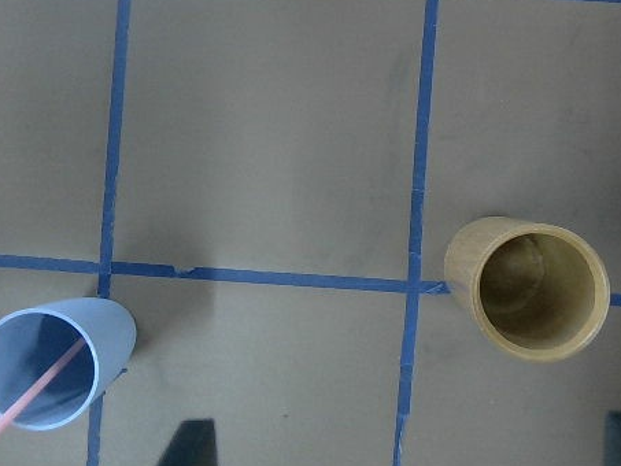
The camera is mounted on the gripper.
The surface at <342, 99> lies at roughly 495 mm from the camera.
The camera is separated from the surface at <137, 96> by 509 mm.
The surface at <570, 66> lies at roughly 477 mm from the camera.
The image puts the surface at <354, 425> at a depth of 511 mm.
